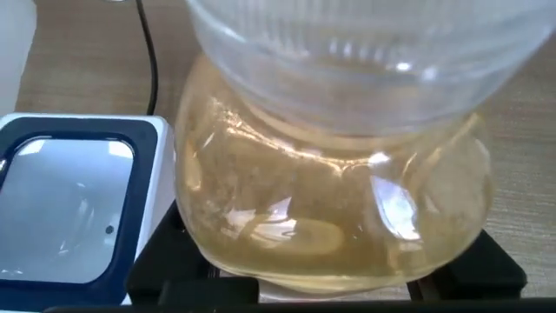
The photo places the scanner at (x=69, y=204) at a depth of 13.1 cm.
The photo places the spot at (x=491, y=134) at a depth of 21.0 cm.
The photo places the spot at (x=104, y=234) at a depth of 12.3 cm.
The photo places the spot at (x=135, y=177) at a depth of 12.8 cm.
